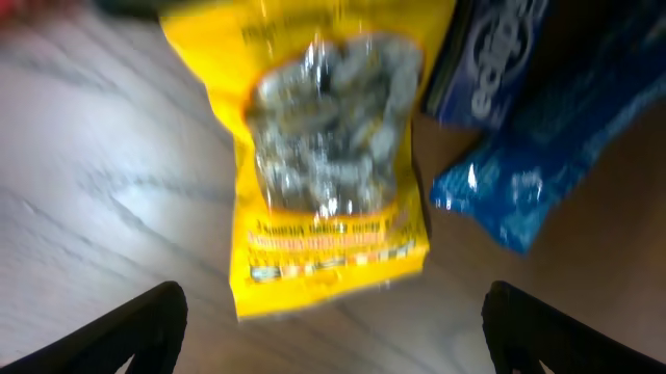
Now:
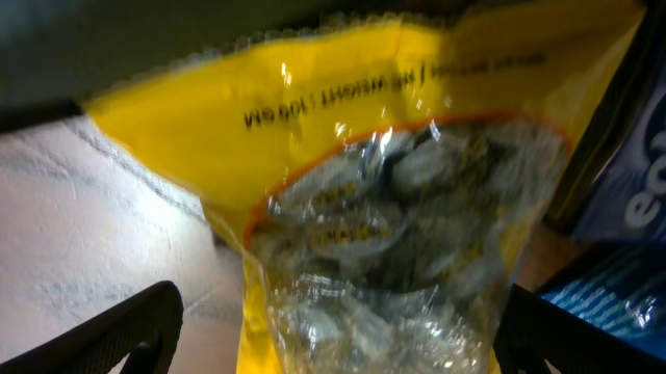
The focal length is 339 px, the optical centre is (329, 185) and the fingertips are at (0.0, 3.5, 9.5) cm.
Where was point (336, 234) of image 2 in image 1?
[296, 112]
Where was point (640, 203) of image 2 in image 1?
[479, 98]
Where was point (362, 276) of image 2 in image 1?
[315, 143]
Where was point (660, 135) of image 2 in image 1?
[482, 52]
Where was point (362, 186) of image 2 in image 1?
[309, 78]
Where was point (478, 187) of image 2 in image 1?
[378, 83]
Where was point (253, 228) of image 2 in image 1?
[245, 110]
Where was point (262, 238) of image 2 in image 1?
[250, 119]
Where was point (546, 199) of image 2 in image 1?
[419, 90]
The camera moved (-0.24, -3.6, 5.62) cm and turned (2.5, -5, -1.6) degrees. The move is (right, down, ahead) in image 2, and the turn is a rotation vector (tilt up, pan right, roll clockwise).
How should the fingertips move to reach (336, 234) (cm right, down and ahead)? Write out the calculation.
Match in image 1: (296, 112)
Lens distortion: small
Corrected for the turn = (296, 112) rotated by (-2.5, 5, 1.6) degrees = (328, 127)
Disparity in y = 127 - 234 = -107 px
Pixels from centre = 127 - 185 = -58 px
Depth = (focal length * move down - pixels from centre * move ahead) / disparity = (339 * (-3.6) - (-58) * 5.62) / (-107) = (-1220.4 - (-325.96)) / (-107) = -894.44 / (-107) = 8.4 cm
Right of the camera = (x - centre x) * depth / focal length = (336 - 329) * 8.4 / 339 = 0.2 cm
Down from the camera = (y - centre y) * depth / focal length = (234 - 185) * 8.4 / 339 = 1.2 cm
Offset = (right, down, depth) - fingertips = (0.2, 1.2, 8.4) - (0.0, 3.5, 9.5) = (0.2, -2.3, -1.1) cm
Would closing now pinch that exact spot? no
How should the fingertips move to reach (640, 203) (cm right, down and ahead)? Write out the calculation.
Match in image 1: (479, 98)
Lens distortion: small
Corrected for the turn = (479, 98) rotated by (-2.5, 5, 1.6) degrees = (516, 115)
Disparity in x = 516 - 640 = -124 px
Pixels from centre = 516 - 329 = 187 px
Depth = (focal length * move right - pixels from centre * move ahead) / disparity = (339 * (-0.24) - 187 * 5.62) / (-124) = (-81.36 - 1050.94) / (-124) = -1132.3 / (-124) = 9.1 cm
Right of the camera = (x - centre x) * depth / focal length = (640 - 329) * 9.1 / 339 = 8.3 cm
Down from the camera = (y - centre y) * depth / focal length = (203 - 185) * 9.1 / 339 = 0.5 cm
Offset = (right, down, depth) - fingertips = (8.3, 0.5, 9.1) - (0.0, 3.5, 9.5) = (8.3, -3.0, -0.4) cm
Would closing now pinch that exact spot? no
